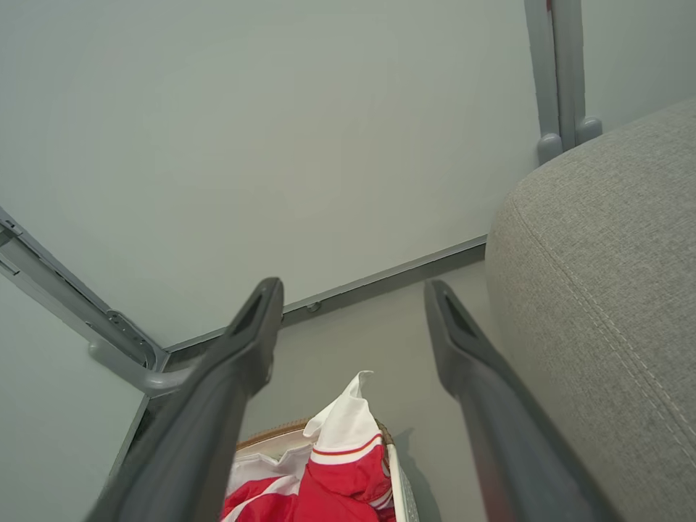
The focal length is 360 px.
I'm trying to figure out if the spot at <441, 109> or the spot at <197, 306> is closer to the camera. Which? spot at <441, 109>
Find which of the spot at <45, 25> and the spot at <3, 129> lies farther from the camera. spot at <3, 129>
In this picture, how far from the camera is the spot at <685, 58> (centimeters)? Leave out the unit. 52.8
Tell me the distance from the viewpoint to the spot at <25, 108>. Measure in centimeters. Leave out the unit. 52.6
